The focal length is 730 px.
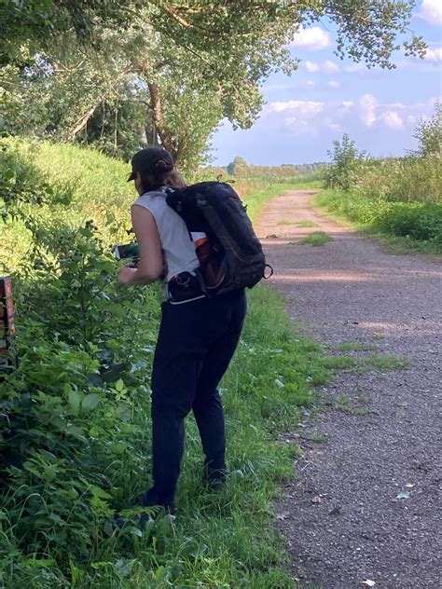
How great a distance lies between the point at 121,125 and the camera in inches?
1283

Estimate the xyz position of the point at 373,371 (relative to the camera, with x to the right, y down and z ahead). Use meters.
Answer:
(1.46, 0.74, 6.99)

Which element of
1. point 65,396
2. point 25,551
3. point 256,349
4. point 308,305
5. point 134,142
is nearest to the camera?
point 25,551

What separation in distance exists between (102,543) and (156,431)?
2.08 ft

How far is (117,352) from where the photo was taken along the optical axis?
5.37 meters

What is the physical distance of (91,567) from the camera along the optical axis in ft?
10.2

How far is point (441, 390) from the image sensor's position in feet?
21.0

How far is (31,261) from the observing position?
6.20 m

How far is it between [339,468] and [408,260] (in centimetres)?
1097

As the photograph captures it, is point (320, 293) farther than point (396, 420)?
Yes

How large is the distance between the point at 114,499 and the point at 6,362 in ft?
3.02

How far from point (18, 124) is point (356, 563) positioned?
432cm

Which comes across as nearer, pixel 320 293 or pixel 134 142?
pixel 320 293

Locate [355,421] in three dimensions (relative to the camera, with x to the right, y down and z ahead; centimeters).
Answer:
(103, 98, 561)

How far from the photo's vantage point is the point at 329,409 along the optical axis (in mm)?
5910

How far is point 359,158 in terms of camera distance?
4253 cm

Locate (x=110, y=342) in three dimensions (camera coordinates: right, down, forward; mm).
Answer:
(-802, 349, 5305)

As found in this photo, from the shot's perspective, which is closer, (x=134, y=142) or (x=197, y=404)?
(x=197, y=404)

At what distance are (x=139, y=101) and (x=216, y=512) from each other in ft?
96.8

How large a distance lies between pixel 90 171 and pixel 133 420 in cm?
1470

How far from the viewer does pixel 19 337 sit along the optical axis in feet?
15.4

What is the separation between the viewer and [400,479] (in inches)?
178

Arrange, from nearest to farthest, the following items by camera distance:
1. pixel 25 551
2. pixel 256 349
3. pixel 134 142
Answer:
pixel 25 551 < pixel 256 349 < pixel 134 142
